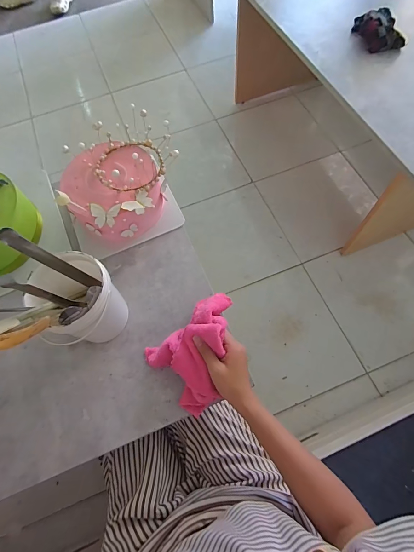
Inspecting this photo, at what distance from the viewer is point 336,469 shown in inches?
23.15

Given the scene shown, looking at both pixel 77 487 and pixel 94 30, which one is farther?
pixel 94 30

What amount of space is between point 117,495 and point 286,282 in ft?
2.48

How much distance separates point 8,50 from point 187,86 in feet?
3.47

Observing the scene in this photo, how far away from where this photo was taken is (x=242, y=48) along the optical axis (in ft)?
3.95

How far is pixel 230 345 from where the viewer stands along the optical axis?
0.44 metres

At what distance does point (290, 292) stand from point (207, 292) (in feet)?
1.81

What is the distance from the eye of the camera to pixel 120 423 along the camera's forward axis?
0.46 m

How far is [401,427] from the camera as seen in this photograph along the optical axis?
60.9cm

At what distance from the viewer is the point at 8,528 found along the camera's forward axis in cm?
77.6

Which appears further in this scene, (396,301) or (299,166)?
(299,166)

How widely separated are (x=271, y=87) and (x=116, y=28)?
1.00 meters

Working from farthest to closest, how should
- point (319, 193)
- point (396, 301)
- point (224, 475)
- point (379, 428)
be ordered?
point (319, 193)
point (396, 301)
point (379, 428)
point (224, 475)

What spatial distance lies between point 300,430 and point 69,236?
80.9cm

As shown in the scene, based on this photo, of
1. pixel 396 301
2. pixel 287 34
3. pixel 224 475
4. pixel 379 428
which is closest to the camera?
pixel 224 475

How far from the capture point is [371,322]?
3.193 feet

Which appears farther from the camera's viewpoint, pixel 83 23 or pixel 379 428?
pixel 83 23

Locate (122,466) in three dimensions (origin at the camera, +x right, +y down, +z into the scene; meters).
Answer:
(-0.145, 0.324, 0.513)

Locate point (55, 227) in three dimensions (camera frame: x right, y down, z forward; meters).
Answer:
(-0.310, -0.099, 0.616)

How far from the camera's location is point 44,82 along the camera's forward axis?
157.0 centimetres

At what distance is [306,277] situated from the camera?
3.432 ft

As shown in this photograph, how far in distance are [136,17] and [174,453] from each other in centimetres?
207.3

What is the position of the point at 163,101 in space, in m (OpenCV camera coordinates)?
(-0.204, -0.819, 1.410)
